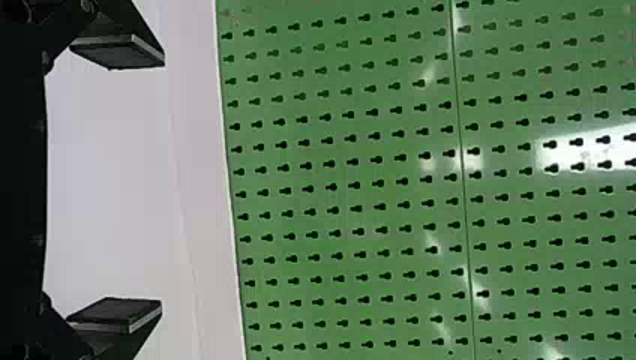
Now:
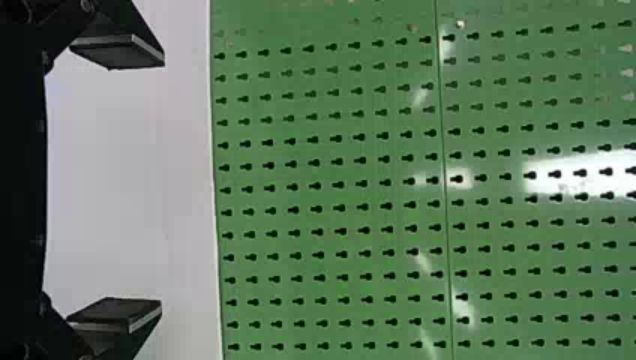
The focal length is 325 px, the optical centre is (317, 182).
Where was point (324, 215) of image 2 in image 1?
[340, 193]
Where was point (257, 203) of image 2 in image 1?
[271, 183]
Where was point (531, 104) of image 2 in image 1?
[551, 70]
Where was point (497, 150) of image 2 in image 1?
[515, 120]
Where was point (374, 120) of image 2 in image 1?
[387, 95]
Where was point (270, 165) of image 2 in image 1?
[283, 145]
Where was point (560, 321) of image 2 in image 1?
[582, 292]
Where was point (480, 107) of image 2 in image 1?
[497, 76]
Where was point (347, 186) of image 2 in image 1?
[361, 163]
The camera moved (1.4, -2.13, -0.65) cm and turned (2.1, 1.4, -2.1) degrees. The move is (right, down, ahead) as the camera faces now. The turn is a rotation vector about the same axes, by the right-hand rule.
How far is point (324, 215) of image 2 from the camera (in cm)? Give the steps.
Match in image 1: (340, 193)
Lens distortion: small
Corrected for the turn = (340, 193) rotated by (-2.1, -1.4, 2.1) degrees = (331, 206)
Disparity in y = 206 - 215 = -9 px, too small to triangulate
Depth by eye ≈ 70.3 cm
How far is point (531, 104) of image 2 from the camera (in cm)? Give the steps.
Match in image 1: (551, 70)
Lens distortion: small
Corrected for the turn = (551, 70) rotated by (-2.1, -1.4, 2.1) degrees = (540, 93)
Disparity in y = 93 - 104 = -11 px
Pixels from centre = 93 - 182 = -89 px
Depth = (focal length * move down - pixels from centre * move ahead) / disparity = (325 * (-2.13) - (-89) * (-0.65)) / (-11) = (-692.25 - 57.85) / (-11) = -750.1 / (-11) = 68.2 cm
